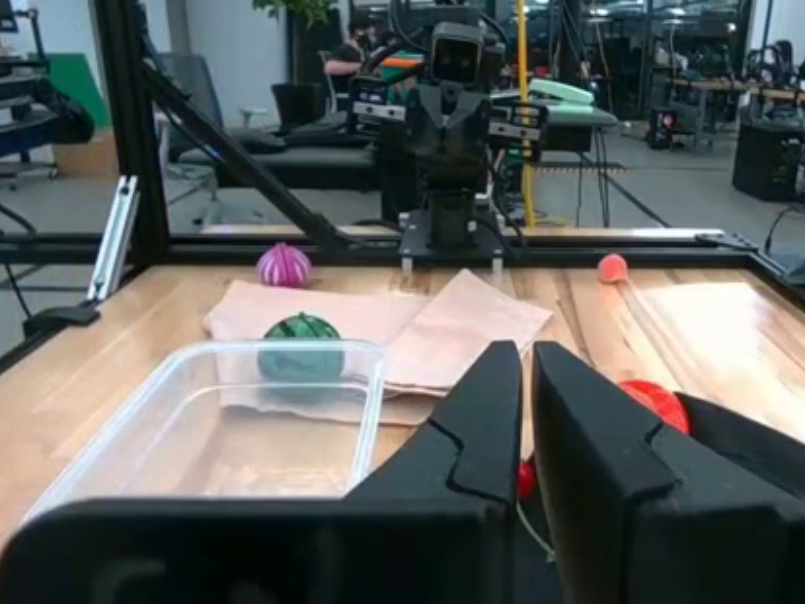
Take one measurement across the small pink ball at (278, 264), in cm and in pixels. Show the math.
Real span: about 5.4 cm
Endpoints: (258, 263), (310, 268)
Apparent span = sqrt((310 - 258)^2 + (268 - 263)^2) = 52 px
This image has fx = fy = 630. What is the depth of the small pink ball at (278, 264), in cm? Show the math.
Depth = focal length * real span / apparent span = 630 * 5.4 / 52 = 65.4 cm
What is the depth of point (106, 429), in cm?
29.4
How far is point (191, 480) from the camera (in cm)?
38.7
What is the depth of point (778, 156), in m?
4.282
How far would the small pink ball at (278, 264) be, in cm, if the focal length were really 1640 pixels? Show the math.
Depth = focal length * real span / apparent span = 1640 * 5.4 / 52 = 170.3 cm
